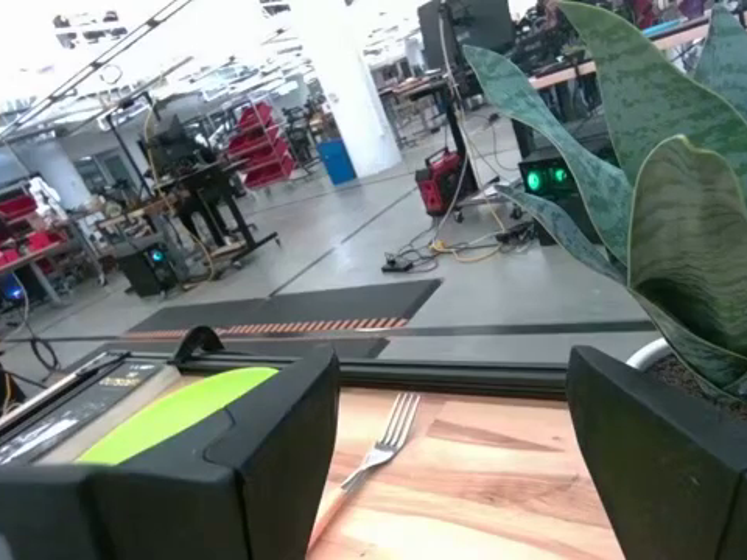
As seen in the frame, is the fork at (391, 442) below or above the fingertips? below
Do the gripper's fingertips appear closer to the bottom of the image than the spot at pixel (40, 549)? no
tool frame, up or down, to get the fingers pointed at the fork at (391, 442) down
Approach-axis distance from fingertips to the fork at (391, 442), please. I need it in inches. 8.8
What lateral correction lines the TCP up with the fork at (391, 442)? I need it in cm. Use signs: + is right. -2.7
